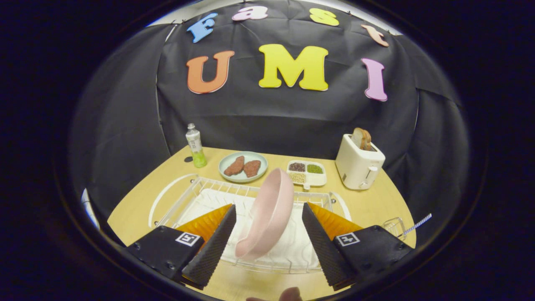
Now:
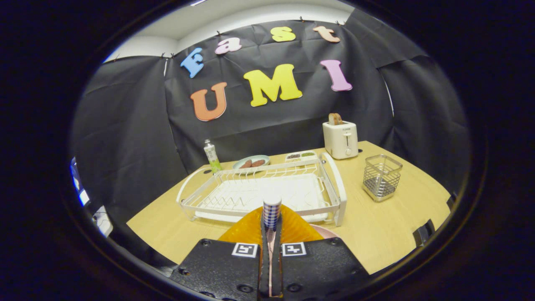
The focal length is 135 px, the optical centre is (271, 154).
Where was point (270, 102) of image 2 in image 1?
[284, 87]
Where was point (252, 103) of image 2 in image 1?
[261, 83]
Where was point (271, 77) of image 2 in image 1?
[294, 57]
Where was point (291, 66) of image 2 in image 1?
[324, 51]
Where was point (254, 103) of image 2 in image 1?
[264, 84]
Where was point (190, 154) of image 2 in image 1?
[175, 129]
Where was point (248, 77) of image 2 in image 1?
[265, 50]
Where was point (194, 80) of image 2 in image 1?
[197, 45]
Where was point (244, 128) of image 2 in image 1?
[243, 112]
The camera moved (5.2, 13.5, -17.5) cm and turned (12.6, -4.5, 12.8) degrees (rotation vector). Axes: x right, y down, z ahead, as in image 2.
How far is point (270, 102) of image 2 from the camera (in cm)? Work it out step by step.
Same point in image 1: (284, 87)
Lens distortion: too large to triangulate
Estimated depth ~ 83.9 cm
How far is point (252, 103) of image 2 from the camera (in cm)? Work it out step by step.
Same point in image 1: (261, 83)
Lens distortion: too large to triangulate
Estimated depth ~ 84.9 cm
